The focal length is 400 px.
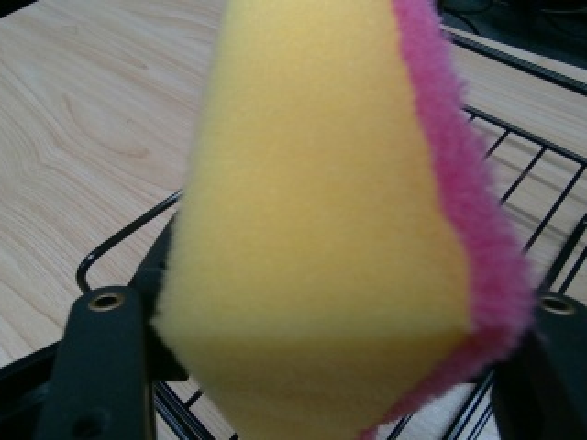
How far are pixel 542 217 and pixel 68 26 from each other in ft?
1.27

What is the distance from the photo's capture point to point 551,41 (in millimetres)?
1451

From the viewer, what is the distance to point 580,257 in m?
0.20

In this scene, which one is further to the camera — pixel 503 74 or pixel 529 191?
pixel 503 74

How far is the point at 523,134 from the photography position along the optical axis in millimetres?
197

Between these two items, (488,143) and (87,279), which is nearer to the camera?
(87,279)

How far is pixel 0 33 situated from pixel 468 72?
388mm

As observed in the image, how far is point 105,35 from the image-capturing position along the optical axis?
32.7 centimetres

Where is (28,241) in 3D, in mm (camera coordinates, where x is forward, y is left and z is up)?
(207, 144, -11)

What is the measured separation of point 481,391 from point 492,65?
22.6cm

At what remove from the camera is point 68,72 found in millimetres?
298

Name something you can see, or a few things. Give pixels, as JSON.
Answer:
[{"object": "sponge", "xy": [316, 228]}]

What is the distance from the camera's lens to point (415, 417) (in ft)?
0.51

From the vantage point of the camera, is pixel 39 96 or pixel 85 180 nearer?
pixel 85 180

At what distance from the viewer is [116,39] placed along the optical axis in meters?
0.32

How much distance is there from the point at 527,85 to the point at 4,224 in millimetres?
336

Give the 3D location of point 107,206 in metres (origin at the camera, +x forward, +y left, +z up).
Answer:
(0.220, 0.105, 0.008)

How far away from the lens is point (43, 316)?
0.598 feet
